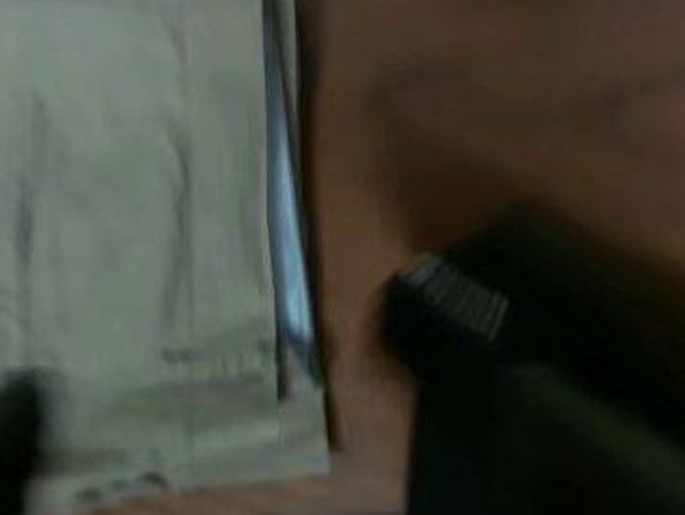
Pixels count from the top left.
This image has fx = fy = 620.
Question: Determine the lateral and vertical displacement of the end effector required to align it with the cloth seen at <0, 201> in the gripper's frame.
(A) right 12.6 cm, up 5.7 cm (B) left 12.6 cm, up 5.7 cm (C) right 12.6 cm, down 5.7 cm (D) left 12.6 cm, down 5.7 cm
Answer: (D) left 12.6 cm, down 5.7 cm

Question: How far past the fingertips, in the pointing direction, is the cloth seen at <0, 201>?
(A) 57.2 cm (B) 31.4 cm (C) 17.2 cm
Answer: (C) 17.2 cm

